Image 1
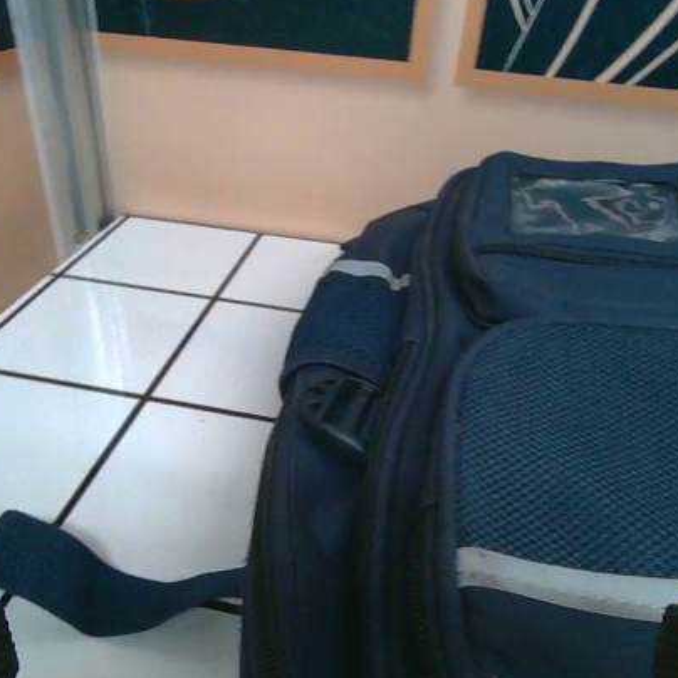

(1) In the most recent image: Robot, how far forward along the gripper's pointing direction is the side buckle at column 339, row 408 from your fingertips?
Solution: 0.124 m
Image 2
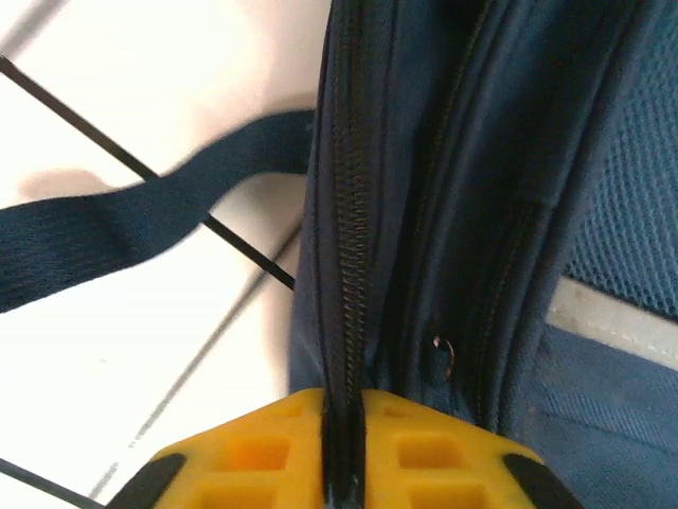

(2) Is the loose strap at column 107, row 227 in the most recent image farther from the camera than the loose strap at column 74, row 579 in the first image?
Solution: No
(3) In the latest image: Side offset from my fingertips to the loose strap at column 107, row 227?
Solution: 0.071 m left
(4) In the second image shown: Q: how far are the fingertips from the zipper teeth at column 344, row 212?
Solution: 0.046 m
